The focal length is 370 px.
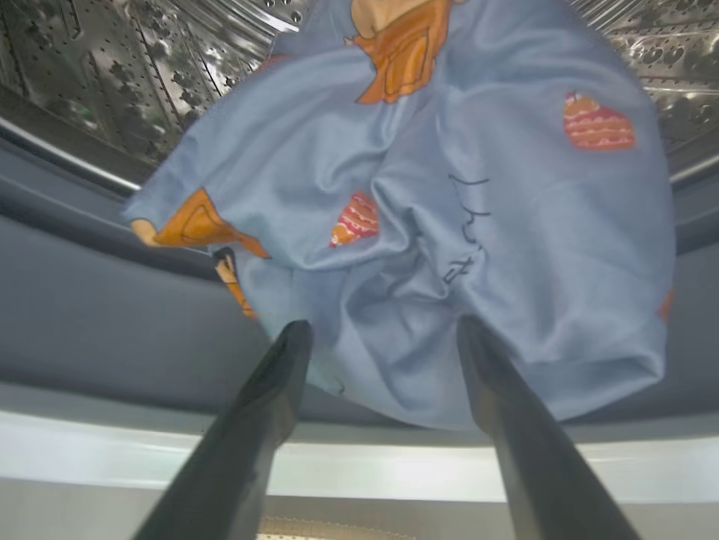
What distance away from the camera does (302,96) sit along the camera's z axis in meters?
0.121

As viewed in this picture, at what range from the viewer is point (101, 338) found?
0.129 metres

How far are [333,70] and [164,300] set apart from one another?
104 millimetres

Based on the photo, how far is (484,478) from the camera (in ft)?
0.601

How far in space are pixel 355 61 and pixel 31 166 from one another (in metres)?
0.132

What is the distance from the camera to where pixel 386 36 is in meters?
0.117

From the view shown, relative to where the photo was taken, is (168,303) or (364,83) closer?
(364,83)

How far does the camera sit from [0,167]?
5.43 inches

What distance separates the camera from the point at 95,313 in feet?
0.435

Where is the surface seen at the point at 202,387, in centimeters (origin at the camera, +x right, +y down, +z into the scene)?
(-5.3, 4.0, 13.1)

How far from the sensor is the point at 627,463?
160mm

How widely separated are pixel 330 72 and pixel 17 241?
122 millimetres

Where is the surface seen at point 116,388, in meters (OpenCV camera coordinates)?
(-0.077, 0.037, 0.122)

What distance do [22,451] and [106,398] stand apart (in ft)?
0.334

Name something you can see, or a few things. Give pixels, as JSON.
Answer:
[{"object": "clothes", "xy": [440, 224]}]

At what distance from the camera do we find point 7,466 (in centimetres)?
17.2

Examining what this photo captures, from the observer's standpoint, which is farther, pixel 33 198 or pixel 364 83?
pixel 33 198
